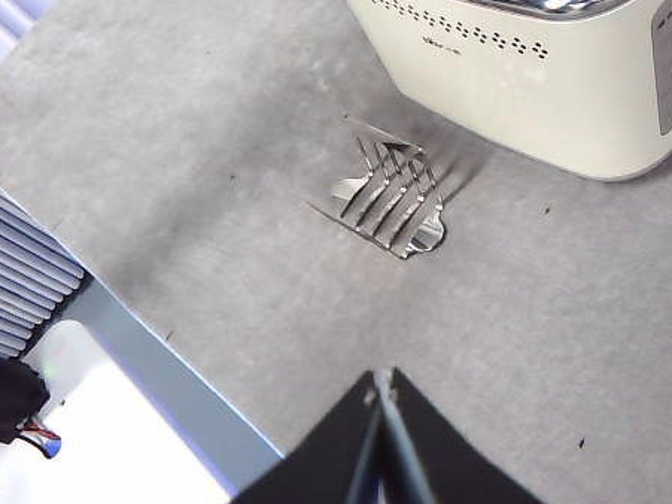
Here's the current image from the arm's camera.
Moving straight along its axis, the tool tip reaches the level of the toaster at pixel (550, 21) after twenty-five centimetres.
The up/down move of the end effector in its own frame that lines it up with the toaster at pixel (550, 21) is six centimetres up.
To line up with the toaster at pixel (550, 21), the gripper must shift right.
